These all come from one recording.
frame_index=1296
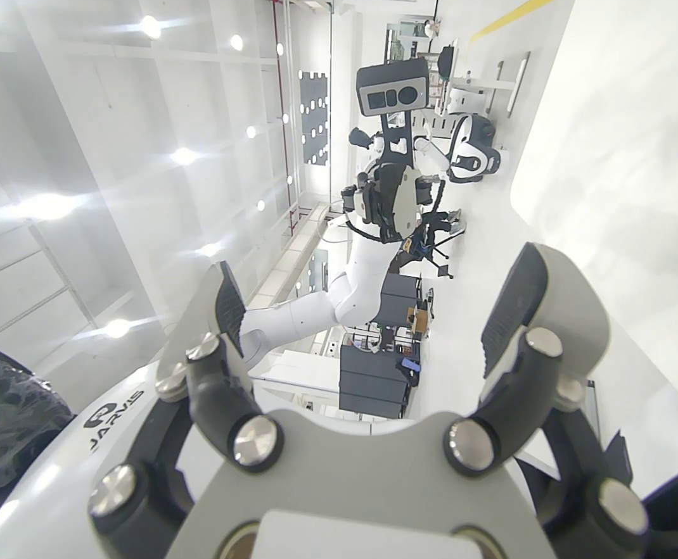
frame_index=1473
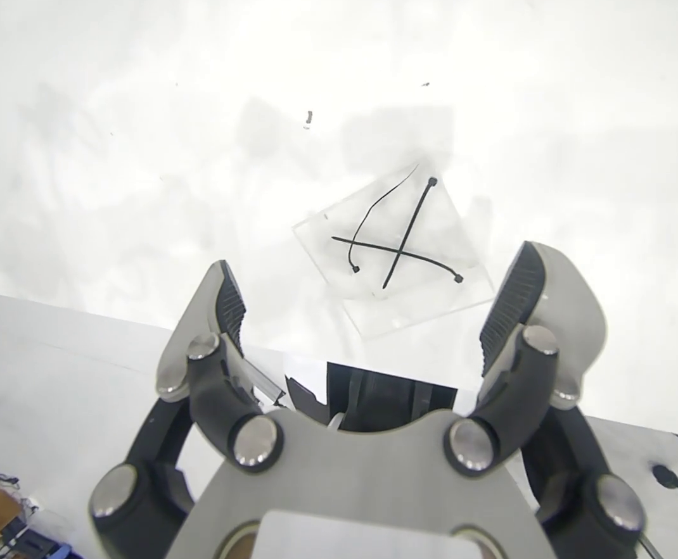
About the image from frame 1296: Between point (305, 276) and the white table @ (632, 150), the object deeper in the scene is point (305, 276).
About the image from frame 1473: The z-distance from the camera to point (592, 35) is 11 centimeters.
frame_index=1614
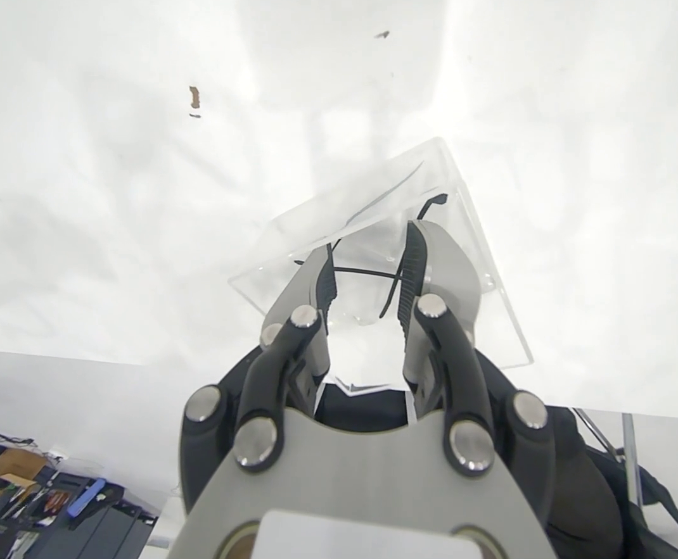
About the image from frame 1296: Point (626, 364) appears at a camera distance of 99 centimeters.
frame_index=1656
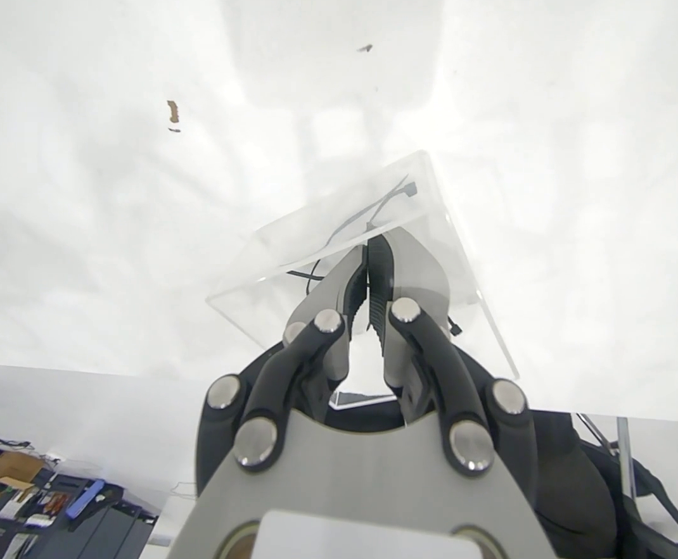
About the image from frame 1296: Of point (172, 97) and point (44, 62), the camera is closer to point (44, 62).
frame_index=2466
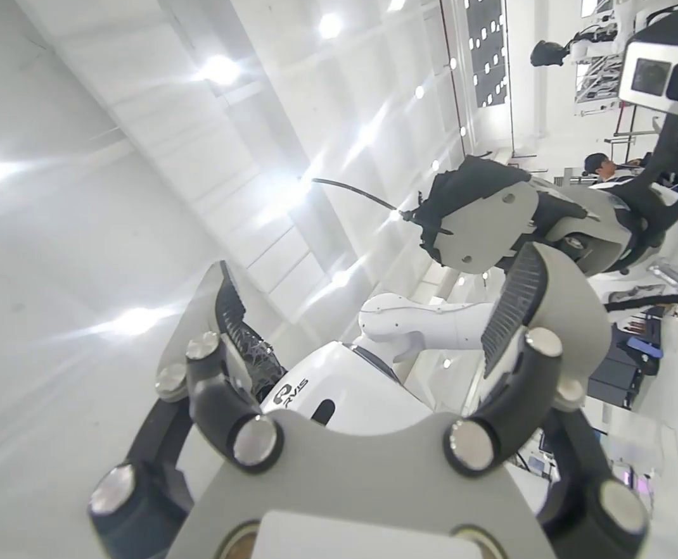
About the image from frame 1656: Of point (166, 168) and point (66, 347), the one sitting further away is point (66, 347).
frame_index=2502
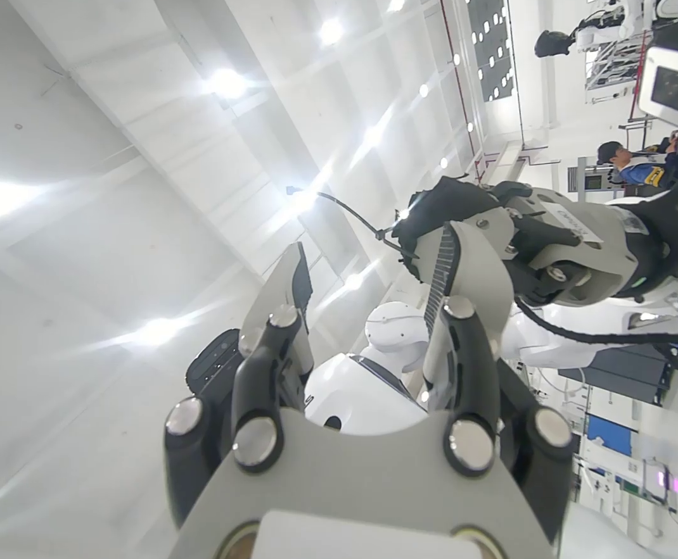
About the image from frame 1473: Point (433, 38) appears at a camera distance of 14 centimeters.
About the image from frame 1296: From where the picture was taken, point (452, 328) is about 343 centimeters away.
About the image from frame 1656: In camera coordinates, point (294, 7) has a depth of 8 centimeters.
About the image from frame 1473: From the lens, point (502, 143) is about 15 centimeters away.
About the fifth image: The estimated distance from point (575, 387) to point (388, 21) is 719 centimeters.
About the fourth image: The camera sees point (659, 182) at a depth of 9 centimeters.
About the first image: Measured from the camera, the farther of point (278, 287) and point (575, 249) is point (278, 287).
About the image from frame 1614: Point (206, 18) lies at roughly 9 centimeters from the camera.
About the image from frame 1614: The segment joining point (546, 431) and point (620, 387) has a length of 20 centimeters.
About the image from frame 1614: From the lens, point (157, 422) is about 248 centimeters away.
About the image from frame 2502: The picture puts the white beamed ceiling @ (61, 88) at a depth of 334 centimeters.
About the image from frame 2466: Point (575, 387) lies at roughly 7 centimeters from the camera.
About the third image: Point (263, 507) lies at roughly 6 centimeters from the camera.
